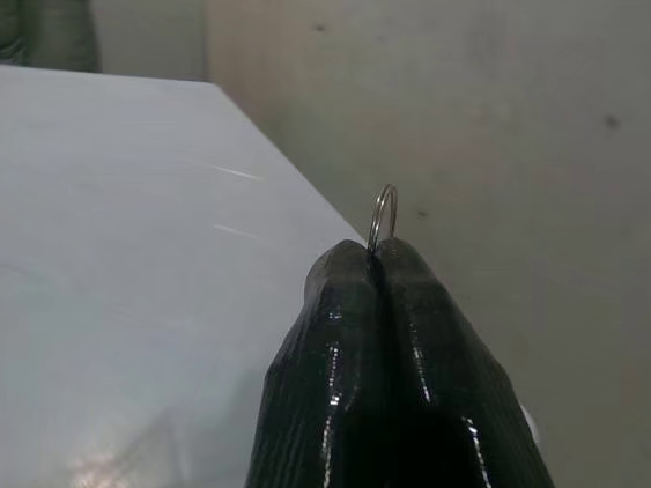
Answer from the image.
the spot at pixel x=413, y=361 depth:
2.5 in
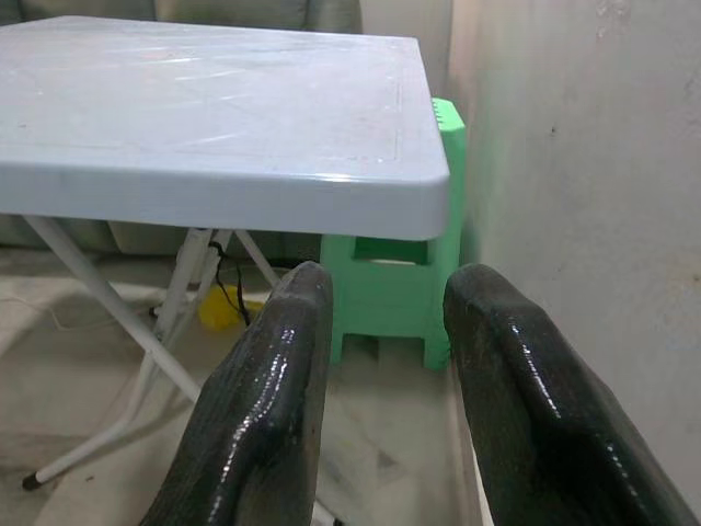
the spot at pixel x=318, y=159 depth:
12.0 in
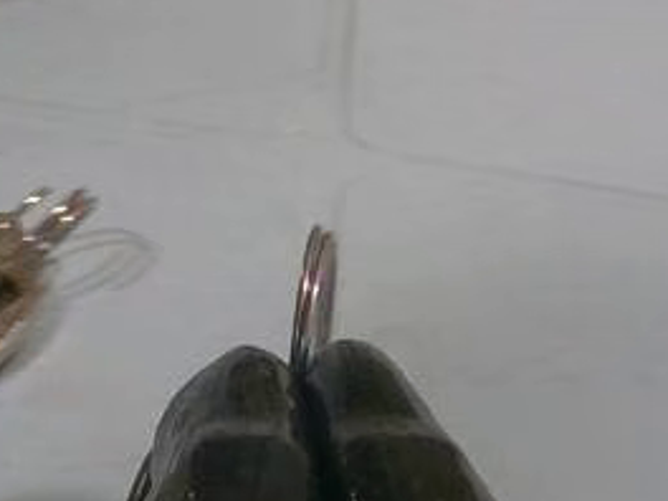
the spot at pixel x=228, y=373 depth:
3.6 in
